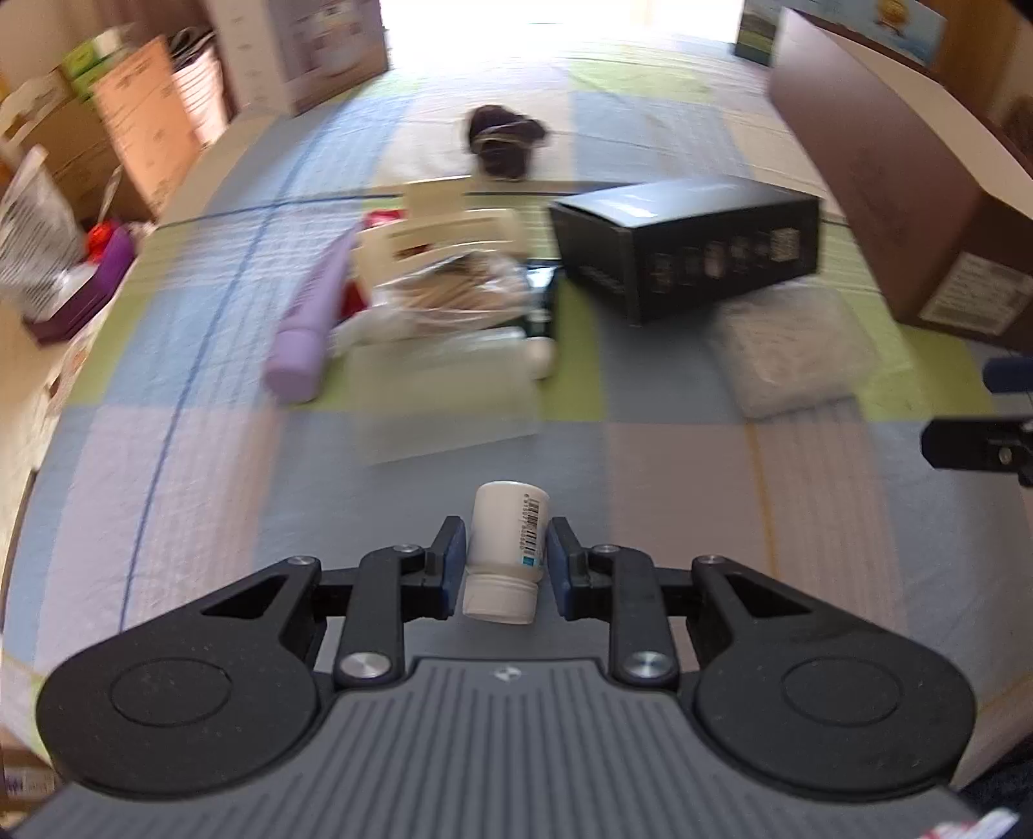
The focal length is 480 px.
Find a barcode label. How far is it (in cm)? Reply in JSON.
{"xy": [531, 532], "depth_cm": 14.2}
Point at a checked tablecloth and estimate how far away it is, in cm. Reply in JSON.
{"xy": [193, 465], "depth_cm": 19.6}
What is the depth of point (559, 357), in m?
0.222
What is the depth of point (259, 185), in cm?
31.3
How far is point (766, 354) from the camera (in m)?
0.193
